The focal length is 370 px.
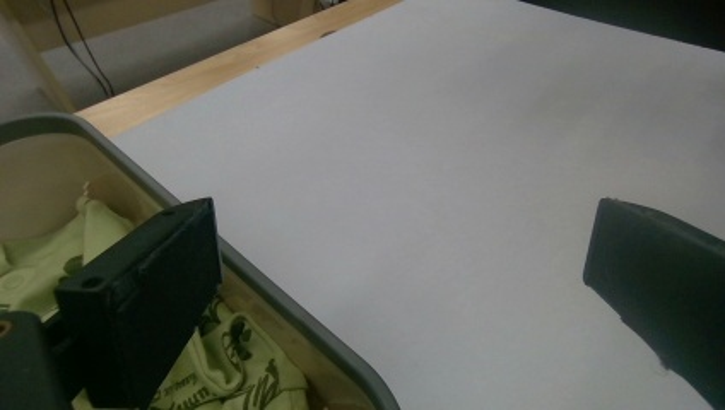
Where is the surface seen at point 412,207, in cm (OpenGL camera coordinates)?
(3.8, -0.2, -28.6)

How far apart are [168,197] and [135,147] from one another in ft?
0.662

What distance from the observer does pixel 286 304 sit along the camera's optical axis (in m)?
0.134

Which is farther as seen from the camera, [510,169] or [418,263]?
[510,169]

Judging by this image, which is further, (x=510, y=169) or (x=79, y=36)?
(x=79, y=36)

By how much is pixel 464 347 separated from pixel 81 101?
1928mm

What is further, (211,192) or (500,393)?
(211,192)

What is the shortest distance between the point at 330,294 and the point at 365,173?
0.114m

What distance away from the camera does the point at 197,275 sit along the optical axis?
7.8 centimetres

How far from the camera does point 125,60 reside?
1.808 m

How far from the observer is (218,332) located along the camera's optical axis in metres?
0.166

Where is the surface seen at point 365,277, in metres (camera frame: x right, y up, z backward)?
(0.002, -0.047, -0.244)

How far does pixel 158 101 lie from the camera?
411 millimetres

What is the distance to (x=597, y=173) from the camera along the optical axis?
31.2 cm

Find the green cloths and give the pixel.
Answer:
(231,359)

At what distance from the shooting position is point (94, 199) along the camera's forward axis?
0.235 m

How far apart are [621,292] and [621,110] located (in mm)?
379

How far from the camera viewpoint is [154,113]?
1.300 feet
